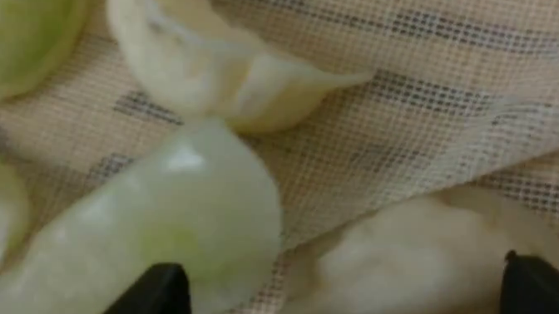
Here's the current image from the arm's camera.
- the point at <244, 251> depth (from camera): 12cm
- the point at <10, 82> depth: 15cm
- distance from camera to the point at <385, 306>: 12cm
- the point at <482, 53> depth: 13cm
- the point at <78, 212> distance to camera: 13cm
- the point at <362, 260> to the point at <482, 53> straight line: 4cm
